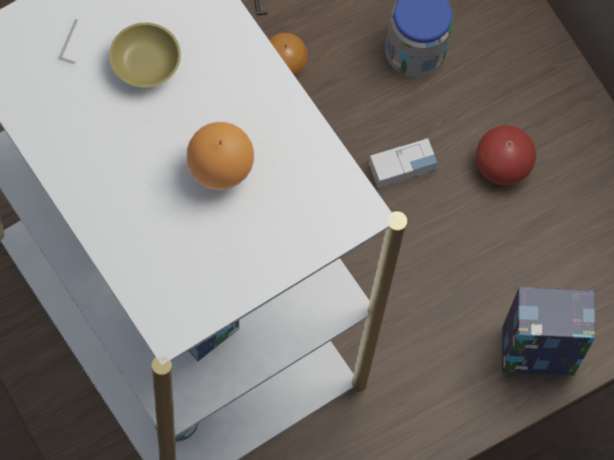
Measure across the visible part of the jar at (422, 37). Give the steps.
Physical size ~ 8.4 cm
Edge pixels: (387, 31), (448, 42)
Size in pixels = sqrt((448 - 387)**2 + (42 - 31)**2) = 62 px
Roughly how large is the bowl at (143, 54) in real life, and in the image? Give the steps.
Physical size ~ 7.7 cm
Edge pixels: (109, 54), (180, 54)
Size in pixels = 180 - 109 = 71 px
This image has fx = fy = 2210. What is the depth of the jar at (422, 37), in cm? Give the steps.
Distance from the camera = focal length * physical size / size in pixels = 2210 * 8.4 / 62 = 299.4 cm
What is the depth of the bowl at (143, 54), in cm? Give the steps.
Distance from the camera = focal length * physical size / size in pixels = 2210 * 7.7 / 71 = 239.7 cm
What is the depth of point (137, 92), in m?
2.397
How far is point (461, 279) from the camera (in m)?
3.009
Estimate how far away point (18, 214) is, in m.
2.674
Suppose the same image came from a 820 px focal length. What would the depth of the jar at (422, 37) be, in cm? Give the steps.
Distance from the camera = focal length * physical size / size in pixels = 820 * 8.4 / 62 = 111.1 cm
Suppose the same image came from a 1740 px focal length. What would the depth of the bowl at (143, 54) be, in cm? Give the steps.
Distance from the camera = focal length * physical size / size in pixels = 1740 * 7.7 / 71 = 188.7 cm
